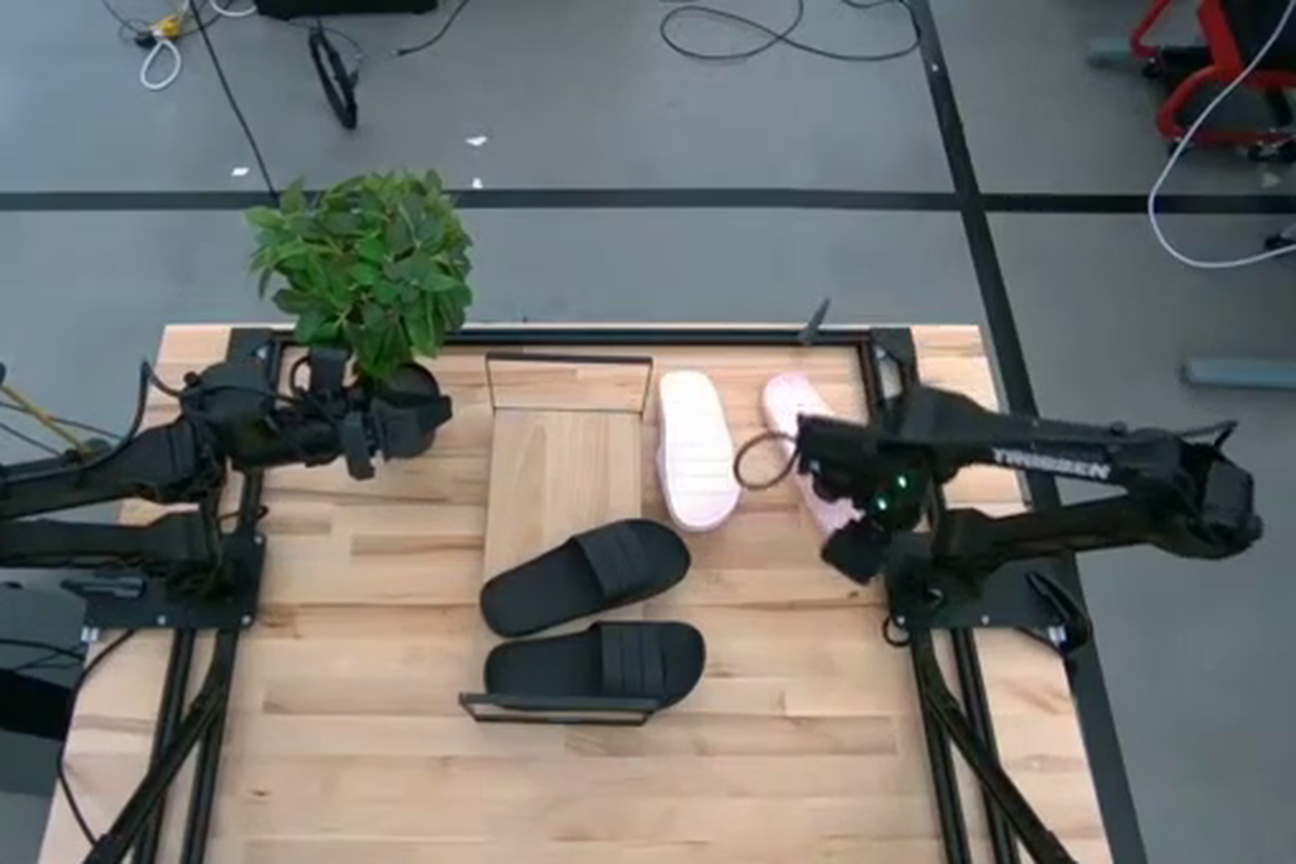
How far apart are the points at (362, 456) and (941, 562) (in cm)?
64.8
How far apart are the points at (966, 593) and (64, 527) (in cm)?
98.6
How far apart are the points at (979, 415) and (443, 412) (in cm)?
49.3
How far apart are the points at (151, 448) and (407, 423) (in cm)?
23.5
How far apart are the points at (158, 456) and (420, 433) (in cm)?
23.8
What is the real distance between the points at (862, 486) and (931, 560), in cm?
14.1
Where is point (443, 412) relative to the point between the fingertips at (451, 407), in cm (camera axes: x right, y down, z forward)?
-0.4, 0.6, -2.4
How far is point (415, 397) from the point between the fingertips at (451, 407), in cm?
4.1
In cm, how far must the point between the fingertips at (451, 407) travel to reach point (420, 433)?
4.5
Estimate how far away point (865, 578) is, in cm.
86.4
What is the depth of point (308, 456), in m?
0.771
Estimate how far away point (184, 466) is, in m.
0.740
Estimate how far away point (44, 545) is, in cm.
79.9
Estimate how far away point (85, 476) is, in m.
0.723
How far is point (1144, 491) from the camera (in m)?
0.682
